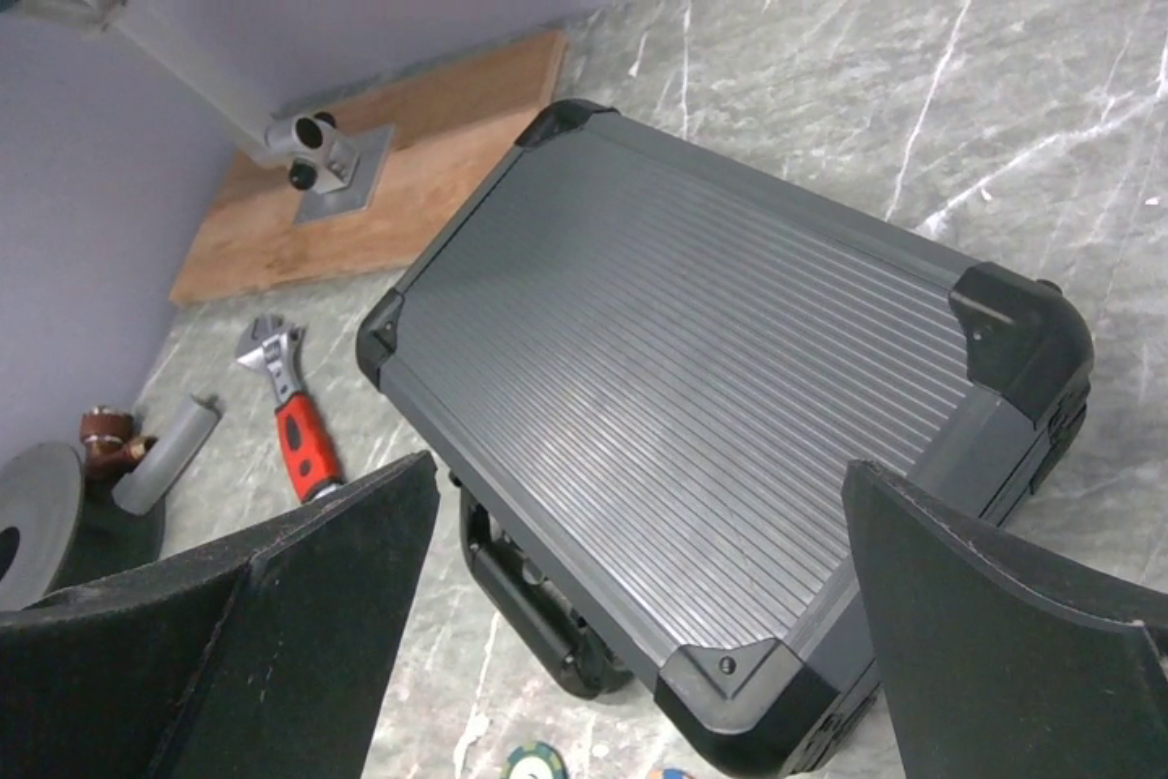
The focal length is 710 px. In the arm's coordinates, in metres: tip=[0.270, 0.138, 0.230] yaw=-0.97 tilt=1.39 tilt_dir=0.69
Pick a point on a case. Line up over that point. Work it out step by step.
Case: pixel (662, 336)
Spot straight below the gripper: (800, 588)
Offset right in the picture ≈ -0.053 m
Offset up in the picture ≈ 0.116 m
Picture right, in the arm's axes = (cos(yaw), sin(yaw)) = (cos(-0.97), sin(-0.97)) = (0.565, -0.825)
Picture up, in the arm's axes = (-sin(yaw), cos(yaw)) = (0.825, 0.565)
Move = offset right × picture right + offset up × picture up = -0.053 × (0.565, -0.825) + 0.116 × (0.825, 0.565) = (0.066, 0.109) m
Target = tip + move = (0.270, 0.138) + (0.066, 0.109) = (0.336, 0.247) m
Length of the move = √(0.066² + 0.109²) = 0.127 m
Lined up to begin with (within 0.02 m)? 0.127 ≥ 0.02, so no
